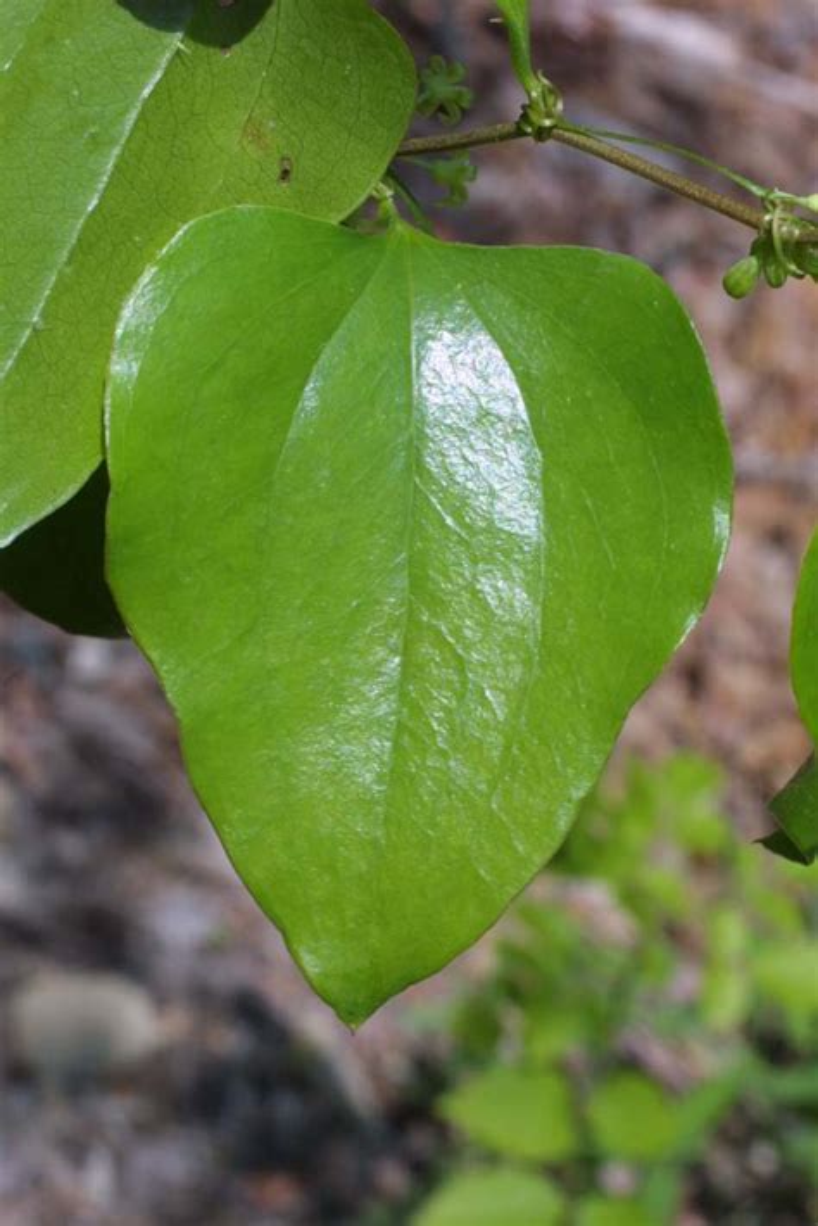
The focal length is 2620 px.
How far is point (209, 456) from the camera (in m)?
0.311
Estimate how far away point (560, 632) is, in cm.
31.5
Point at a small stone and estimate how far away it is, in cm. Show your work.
Position in the image: (81, 1026)
Edges: (9, 1026), (159, 1024)
Size in the image = sqrt((159 - 9)^2 + (1026 - 1024)^2) = 150 px
True size: about 4.1 cm
Distance = focal length * true size / size in the image = 2620 * 4.1 / 150 = 71.6 cm
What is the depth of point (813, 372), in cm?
95.3
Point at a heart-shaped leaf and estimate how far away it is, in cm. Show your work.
Position in the image: (406, 555)
Edges: (364, 1017), (413, 237)
Size in the image = sqrt((413 - 364)^2 + (1017 - 237)^2) = 782 px
True size: about 9.3 cm
Distance = focal length * true size / size in the image = 2620 * 9.3 / 782 = 31.2 cm
